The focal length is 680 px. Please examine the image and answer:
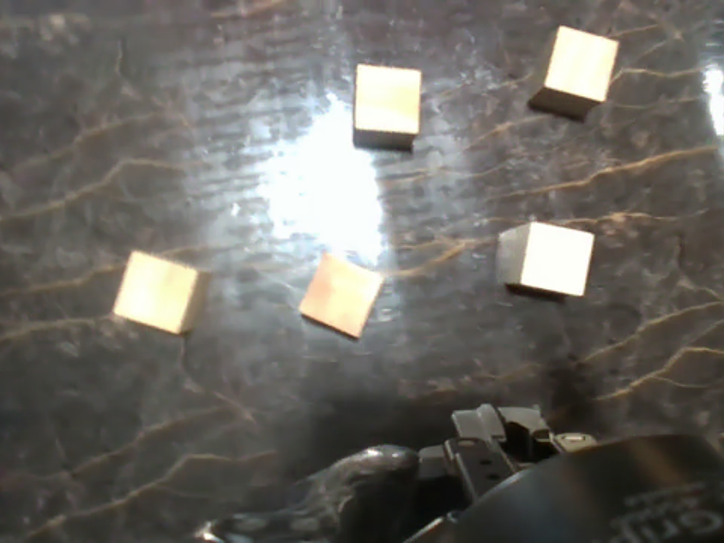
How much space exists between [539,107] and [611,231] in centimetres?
7.4

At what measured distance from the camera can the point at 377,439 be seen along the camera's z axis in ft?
1.124

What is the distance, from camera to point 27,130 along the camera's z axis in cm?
33.9

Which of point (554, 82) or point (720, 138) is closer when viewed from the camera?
point (554, 82)

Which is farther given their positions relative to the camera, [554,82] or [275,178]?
[275,178]

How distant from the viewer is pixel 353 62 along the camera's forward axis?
0.348 m

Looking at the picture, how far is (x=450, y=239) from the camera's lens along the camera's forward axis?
348mm

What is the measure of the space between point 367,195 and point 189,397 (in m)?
0.134

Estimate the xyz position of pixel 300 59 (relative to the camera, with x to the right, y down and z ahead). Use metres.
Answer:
(-0.031, -0.107, 0.346)

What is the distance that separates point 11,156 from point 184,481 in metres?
0.180

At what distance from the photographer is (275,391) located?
341 millimetres

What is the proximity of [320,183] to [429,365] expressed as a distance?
108mm

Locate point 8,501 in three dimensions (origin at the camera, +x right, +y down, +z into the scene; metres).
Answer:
(-0.171, 0.111, 0.334)

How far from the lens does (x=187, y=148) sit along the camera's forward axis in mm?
342

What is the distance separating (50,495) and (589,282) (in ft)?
0.942

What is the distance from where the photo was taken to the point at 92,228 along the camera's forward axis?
1.113 ft

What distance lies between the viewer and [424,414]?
344 millimetres

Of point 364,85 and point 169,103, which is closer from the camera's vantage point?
point 364,85

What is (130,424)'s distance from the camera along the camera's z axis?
338 mm

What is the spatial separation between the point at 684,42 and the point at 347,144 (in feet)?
0.605

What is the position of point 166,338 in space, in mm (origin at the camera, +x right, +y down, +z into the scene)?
(-96, 33, 340)
